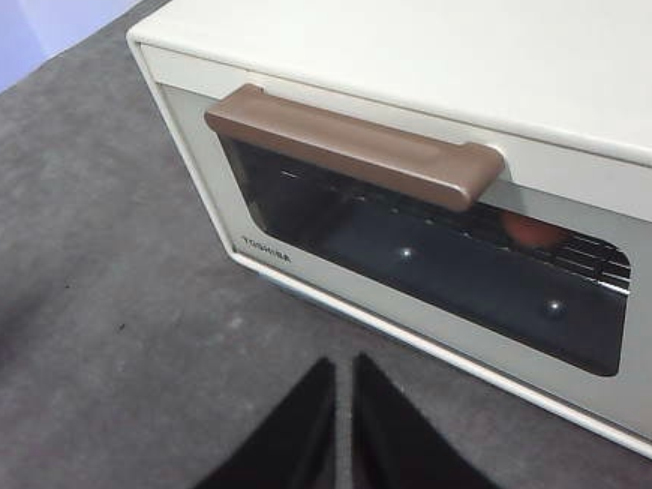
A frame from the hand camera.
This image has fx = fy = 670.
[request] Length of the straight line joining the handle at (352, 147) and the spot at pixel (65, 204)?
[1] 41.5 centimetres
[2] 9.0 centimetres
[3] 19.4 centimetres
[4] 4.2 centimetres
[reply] [1] 41.5 centimetres
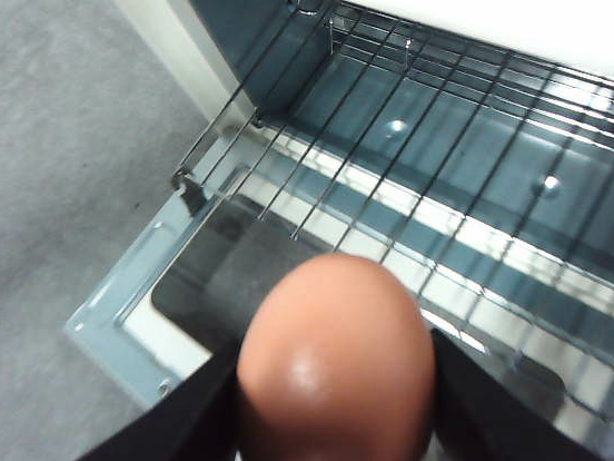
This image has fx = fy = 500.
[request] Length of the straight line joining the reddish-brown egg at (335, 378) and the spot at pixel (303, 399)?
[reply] 0.7 centimetres
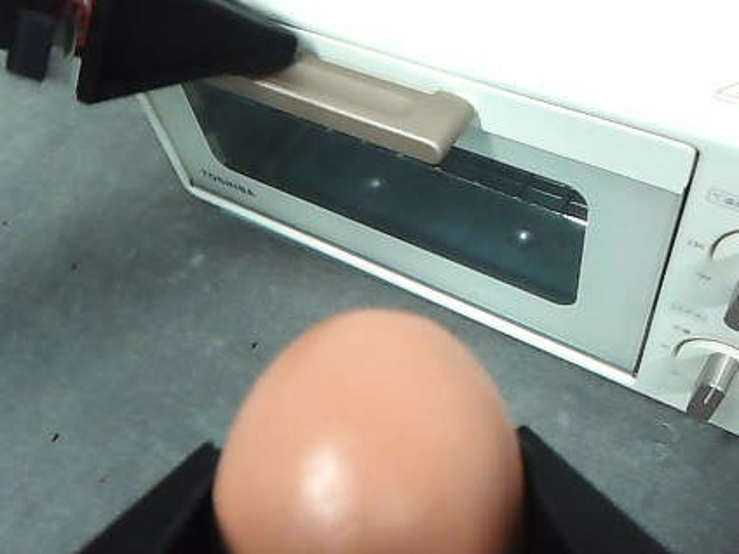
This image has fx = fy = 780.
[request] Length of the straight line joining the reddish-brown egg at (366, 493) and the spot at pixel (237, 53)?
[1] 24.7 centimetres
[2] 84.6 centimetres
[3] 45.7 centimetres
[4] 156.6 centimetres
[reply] [1] 24.7 centimetres
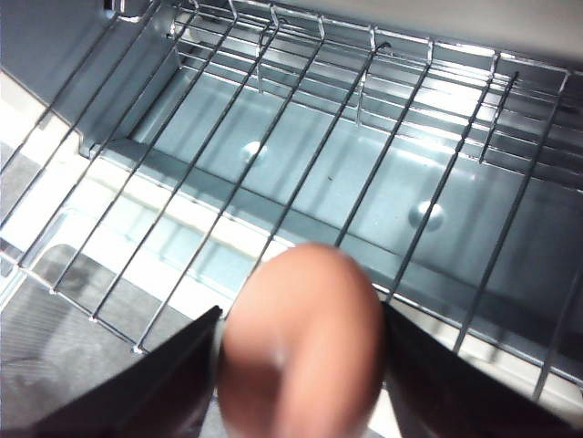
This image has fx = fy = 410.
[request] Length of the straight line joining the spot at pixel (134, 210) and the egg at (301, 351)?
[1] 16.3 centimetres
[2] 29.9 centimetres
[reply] [1] 16.3 centimetres
